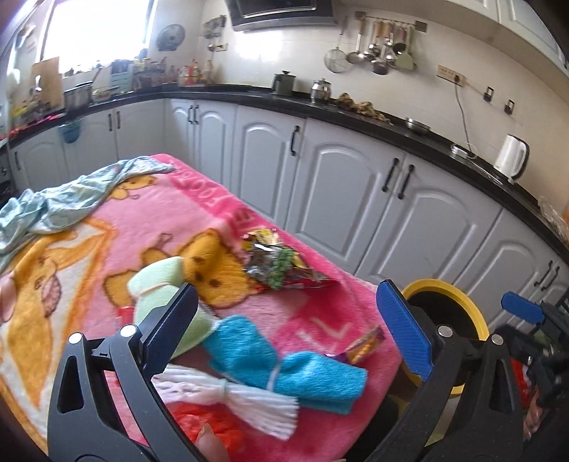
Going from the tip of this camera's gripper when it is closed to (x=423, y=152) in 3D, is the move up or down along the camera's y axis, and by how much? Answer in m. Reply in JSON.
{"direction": "up", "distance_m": 0.264}

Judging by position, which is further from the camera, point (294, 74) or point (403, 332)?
point (294, 74)

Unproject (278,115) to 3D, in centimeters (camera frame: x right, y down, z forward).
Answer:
(-2.3, -46.4, 83.4)

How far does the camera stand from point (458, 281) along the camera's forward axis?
630mm

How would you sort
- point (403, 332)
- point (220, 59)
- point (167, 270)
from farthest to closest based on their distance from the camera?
1. point (220, 59)
2. point (167, 270)
3. point (403, 332)

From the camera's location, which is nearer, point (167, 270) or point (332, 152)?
point (167, 270)

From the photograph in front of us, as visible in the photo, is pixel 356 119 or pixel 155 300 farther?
pixel 356 119

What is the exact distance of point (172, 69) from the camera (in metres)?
1.495

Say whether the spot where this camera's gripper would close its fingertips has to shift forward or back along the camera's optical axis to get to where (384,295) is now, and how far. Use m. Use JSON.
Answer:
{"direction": "back", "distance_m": 0.030}

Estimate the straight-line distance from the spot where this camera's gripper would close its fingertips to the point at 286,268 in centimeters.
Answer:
12.4

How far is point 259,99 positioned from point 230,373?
966 mm

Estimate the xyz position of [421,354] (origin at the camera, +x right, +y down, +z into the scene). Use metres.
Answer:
(0.052, 0.049, 0.061)

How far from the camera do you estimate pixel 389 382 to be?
7.37 inches

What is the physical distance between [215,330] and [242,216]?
0.798ft

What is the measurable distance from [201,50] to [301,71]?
1227 mm

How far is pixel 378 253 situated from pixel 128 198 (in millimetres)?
858

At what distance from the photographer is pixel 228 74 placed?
1537mm

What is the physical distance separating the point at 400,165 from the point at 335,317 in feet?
1.933

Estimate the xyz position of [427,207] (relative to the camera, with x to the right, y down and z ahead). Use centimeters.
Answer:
(48.9, -6.3, 62.8)

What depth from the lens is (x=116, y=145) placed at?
1.131 meters

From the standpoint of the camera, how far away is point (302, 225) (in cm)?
101.0

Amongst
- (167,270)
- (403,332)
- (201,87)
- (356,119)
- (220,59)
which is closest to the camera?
(403,332)

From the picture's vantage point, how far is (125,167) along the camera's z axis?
492 mm

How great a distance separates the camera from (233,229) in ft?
1.183

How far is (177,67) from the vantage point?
4.985ft

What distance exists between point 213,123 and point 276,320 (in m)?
1.151

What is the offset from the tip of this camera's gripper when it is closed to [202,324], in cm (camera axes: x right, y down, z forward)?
(-7.5, 5.6, 4.6)
